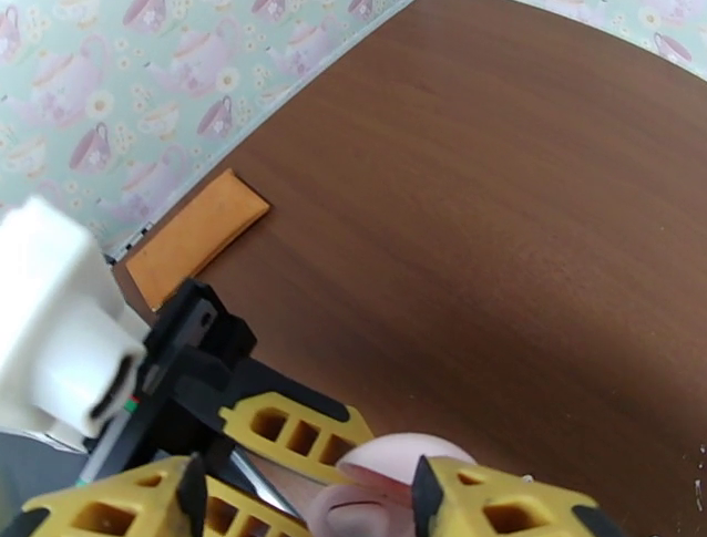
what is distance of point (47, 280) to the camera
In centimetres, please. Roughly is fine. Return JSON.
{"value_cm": 7}
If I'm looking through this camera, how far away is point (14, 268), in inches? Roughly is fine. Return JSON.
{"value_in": 3}
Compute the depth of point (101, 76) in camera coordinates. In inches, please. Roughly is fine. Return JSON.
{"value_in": 18}
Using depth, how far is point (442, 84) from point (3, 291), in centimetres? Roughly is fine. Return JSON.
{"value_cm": 56}
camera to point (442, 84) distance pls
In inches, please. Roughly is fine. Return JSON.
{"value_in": 22}
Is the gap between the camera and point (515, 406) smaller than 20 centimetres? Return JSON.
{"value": false}
